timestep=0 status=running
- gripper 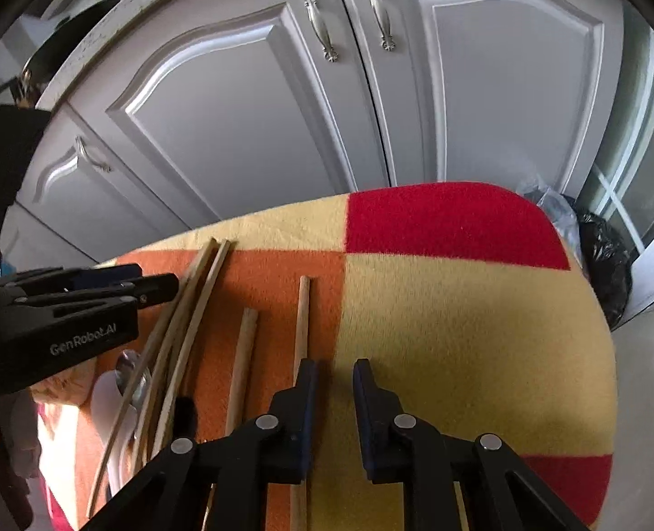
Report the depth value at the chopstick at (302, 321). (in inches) 5.5 inches
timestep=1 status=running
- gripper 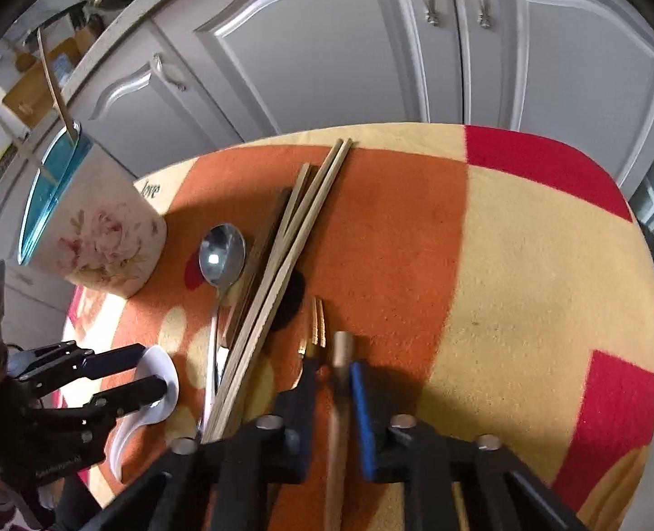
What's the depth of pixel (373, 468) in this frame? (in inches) 2.4 inches
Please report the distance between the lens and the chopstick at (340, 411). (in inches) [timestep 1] 4.4 inches
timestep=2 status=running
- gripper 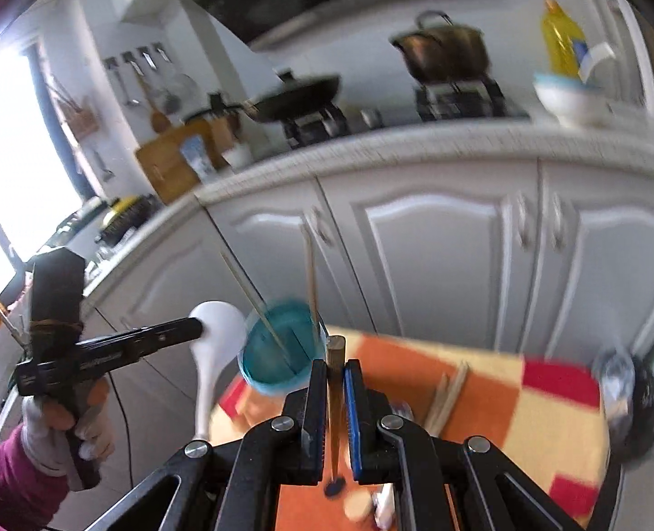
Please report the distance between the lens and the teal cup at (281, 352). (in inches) 14.4 inches
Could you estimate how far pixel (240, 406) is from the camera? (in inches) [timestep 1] 5.2 inches
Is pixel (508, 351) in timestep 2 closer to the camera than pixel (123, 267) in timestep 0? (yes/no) no
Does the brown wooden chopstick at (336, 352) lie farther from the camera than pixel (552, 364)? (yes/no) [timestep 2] no
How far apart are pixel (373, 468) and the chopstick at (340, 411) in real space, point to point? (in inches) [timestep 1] 2.1 inches
